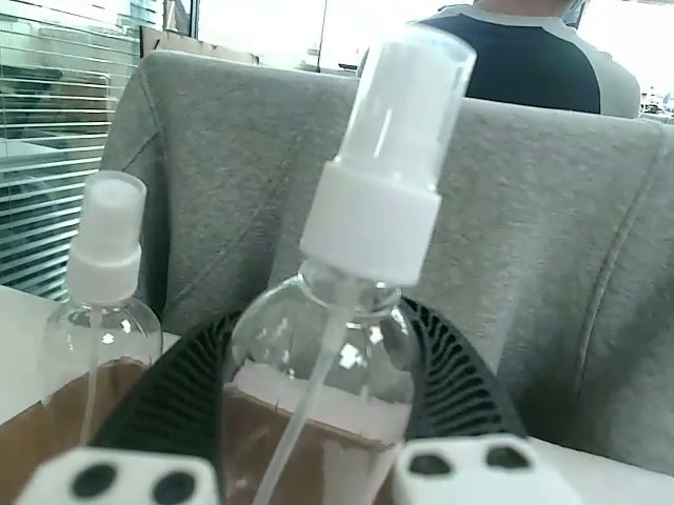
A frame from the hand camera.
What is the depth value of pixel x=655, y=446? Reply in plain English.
From where the picture was taken, pixel x=655, y=446 is about 0.333 m away.
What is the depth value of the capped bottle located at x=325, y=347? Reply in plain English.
From where the picture was taken, the capped bottle located at x=325, y=347 is about 0.099 m away.
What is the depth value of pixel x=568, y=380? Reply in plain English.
From where the picture was taken, pixel x=568, y=380 is about 0.359 m away.
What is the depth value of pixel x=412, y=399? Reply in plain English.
From where the picture was taken, pixel x=412, y=399 is about 0.102 m away.
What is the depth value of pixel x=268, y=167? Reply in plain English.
From where the picture was taken, pixel x=268, y=167 is about 0.371 m away.
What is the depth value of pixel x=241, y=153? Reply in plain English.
From where the picture was taken, pixel x=241, y=153 is about 0.373 m away.
